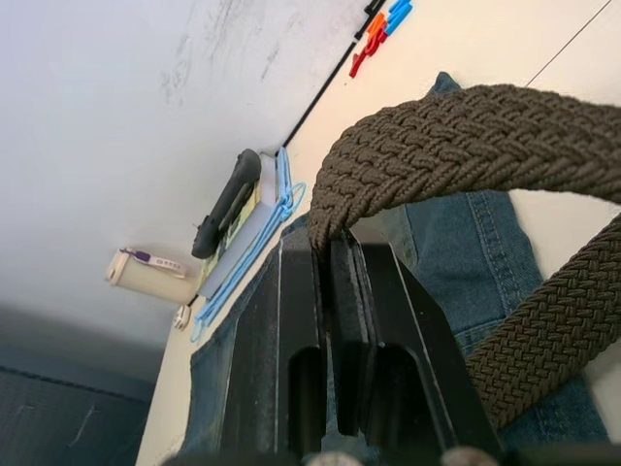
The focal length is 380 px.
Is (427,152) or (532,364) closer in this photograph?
(427,152)

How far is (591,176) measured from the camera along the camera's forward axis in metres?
0.064

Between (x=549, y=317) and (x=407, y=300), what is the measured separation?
0.393ft

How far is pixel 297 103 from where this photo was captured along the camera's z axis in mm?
666

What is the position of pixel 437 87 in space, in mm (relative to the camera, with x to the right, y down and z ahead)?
(116, -126, 335)

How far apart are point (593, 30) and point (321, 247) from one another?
0.830ft

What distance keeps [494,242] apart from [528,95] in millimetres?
165

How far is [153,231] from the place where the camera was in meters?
0.804

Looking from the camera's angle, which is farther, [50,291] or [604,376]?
[50,291]

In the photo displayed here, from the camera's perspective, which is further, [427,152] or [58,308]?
[58,308]

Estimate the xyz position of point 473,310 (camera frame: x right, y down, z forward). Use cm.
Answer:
(9.2, 4.5, 20.7)

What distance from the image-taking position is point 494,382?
15.7 cm

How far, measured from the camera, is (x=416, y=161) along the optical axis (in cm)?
7.1

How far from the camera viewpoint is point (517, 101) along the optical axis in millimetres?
70

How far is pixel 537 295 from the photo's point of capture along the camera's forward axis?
155mm

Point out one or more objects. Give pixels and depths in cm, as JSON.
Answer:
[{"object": "braided belt", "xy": [456, 127], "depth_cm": 7.1}]

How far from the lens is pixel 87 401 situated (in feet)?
3.104

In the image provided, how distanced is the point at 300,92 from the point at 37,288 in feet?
2.442
